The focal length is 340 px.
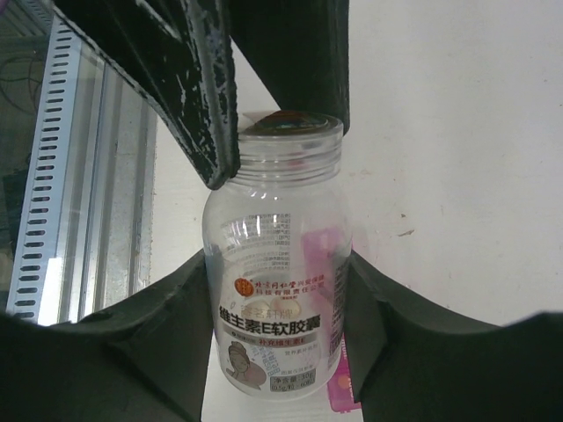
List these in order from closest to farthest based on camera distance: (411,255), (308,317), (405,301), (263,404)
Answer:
(405,301)
(308,317)
(263,404)
(411,255)

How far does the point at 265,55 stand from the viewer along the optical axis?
113 mm

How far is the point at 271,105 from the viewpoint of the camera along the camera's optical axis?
34.2 cm

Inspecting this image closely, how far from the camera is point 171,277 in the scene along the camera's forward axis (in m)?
0.105

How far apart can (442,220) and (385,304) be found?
0.836 ft

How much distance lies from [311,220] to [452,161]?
280mm

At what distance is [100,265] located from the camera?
1.017 ft

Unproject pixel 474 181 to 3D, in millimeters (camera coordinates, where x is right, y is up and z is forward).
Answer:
(179, 30, 318)

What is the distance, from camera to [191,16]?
71 mm

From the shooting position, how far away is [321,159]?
0.295ft

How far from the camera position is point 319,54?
9.9cm

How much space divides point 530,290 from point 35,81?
1.736 ft

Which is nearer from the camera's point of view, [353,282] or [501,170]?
[353,282]

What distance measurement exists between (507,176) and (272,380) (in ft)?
1.016

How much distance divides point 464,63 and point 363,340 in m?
0.356

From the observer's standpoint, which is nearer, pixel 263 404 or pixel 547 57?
pixel 263 404

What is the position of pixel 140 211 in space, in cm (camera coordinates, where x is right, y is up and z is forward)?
(-13.5, 0.2, 32.2)

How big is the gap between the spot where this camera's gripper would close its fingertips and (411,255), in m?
0.192

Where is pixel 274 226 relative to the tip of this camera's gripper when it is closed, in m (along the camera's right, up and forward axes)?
(-0.001, 0.014, -0.055)

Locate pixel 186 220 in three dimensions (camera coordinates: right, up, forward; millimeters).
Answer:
(-88, -6, 315)

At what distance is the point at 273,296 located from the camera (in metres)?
0.102

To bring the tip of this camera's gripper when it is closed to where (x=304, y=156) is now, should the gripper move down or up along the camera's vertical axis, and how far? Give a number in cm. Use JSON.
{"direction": "up", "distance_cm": 3.2}

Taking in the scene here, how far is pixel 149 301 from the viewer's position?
0.283 ft

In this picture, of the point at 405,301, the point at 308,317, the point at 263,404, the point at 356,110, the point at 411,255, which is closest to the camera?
the point at 405,301

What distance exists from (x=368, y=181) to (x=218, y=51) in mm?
263

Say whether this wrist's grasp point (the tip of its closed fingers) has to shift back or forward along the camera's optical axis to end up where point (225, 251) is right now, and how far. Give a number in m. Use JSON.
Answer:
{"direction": "back", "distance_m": 0.047}

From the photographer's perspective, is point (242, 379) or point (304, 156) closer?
point (304, 156)
